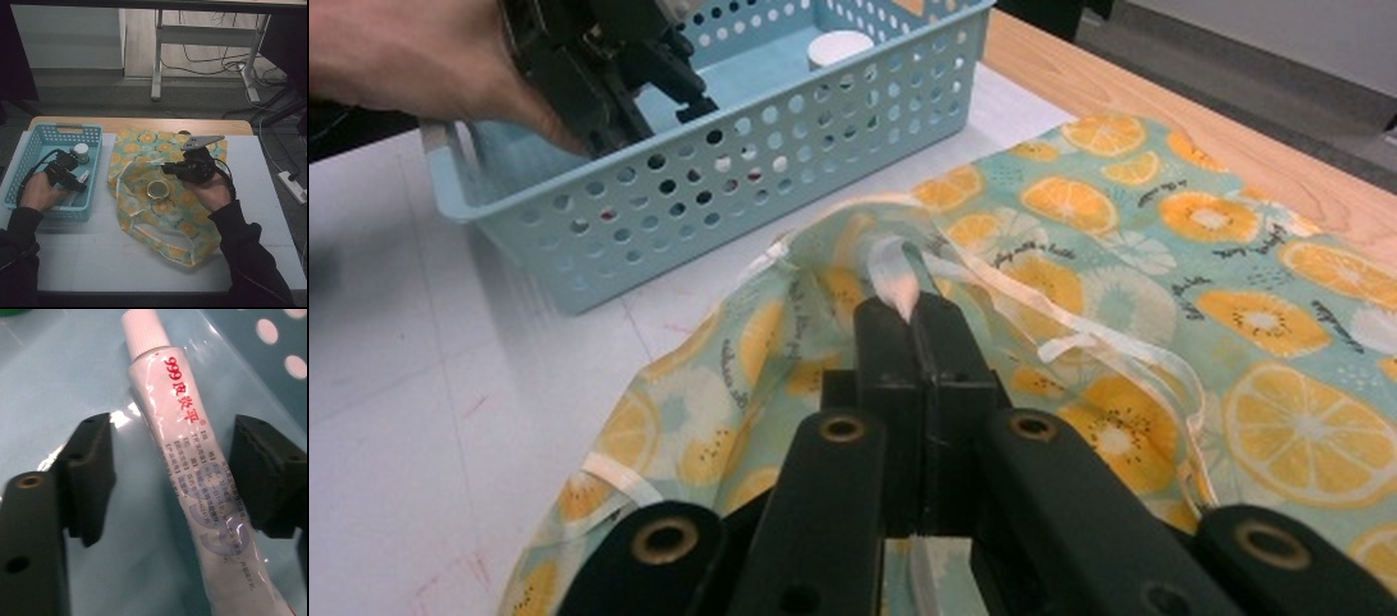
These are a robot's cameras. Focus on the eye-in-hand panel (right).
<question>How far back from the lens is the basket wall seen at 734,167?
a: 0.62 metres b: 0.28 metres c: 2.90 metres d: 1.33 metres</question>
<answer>b</answer>
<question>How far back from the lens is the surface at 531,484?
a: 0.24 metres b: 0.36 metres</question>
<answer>a</answer>
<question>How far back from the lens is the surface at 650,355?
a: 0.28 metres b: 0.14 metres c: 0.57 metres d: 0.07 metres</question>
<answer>a</answer>
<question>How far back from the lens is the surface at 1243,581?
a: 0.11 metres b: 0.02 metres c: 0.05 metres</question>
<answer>c</answer>
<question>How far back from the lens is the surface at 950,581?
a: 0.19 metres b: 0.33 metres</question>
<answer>a</answer>
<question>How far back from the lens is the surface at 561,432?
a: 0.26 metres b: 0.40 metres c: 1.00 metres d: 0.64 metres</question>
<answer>a</answer>
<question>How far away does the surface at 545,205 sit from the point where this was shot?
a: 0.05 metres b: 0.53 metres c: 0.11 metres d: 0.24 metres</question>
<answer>d</answer>
